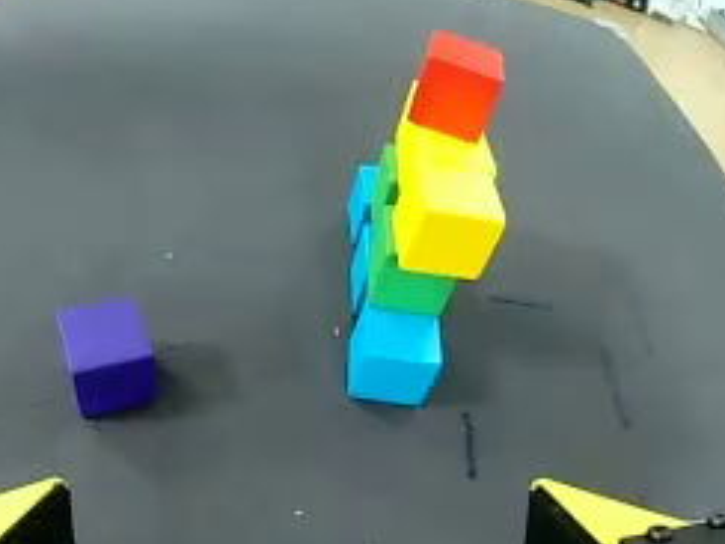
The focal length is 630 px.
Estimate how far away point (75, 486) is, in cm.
20.1
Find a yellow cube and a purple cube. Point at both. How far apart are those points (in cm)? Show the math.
Yellow cube: pixel (453, 218), depth ≈ 20.5 cm
Purple cube: pixel (108, 349), depth ≈ 21.0 cm
Offset in the image plane ≈ 12.6 cm
Depth offset = 21.0 - 20.5 = 0.5 cm
Total distance = sqrt(offset in the image plane^2 + depth offset^2) = sqrt(12.6^2 + 0.5^2) = 12.6 cm
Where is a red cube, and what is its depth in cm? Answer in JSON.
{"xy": [459, 90], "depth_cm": 22.6}
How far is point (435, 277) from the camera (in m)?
0.231
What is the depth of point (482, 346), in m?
0.284
